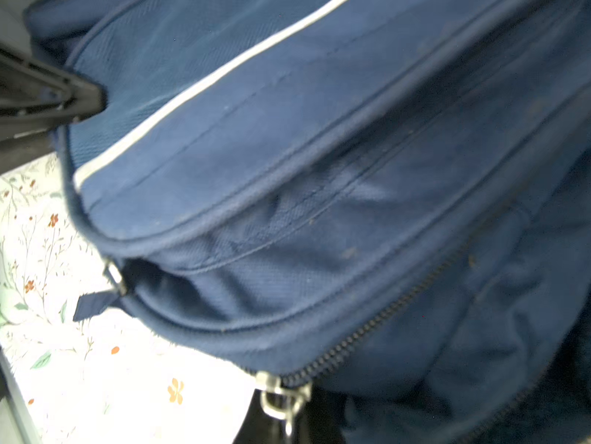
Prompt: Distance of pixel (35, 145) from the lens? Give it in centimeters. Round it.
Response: around 12 centimeters

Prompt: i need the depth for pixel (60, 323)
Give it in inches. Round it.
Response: around 10 inches

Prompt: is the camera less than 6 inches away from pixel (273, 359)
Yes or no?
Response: yes

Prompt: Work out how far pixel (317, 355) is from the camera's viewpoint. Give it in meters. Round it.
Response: around 0.08 meters

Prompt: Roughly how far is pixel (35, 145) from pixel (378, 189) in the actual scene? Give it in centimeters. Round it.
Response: around 17 centimeters

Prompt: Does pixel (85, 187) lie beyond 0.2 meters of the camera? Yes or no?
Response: no

